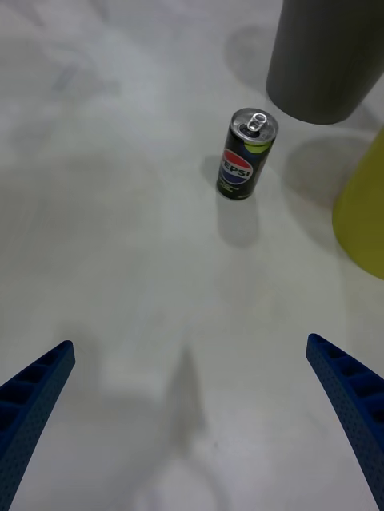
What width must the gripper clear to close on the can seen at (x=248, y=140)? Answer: 4.9 centimetres.
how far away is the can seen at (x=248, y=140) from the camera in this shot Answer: 32.2 centimetres.
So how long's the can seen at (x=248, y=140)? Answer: 10.9 centimetres.
